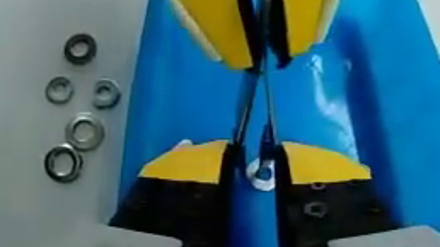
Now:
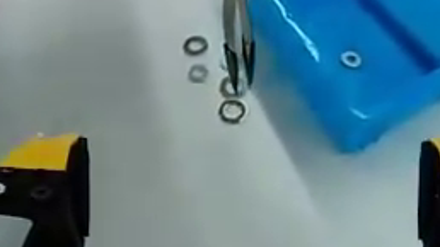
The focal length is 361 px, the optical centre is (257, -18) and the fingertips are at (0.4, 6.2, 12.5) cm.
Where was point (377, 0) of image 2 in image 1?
[370, 73]
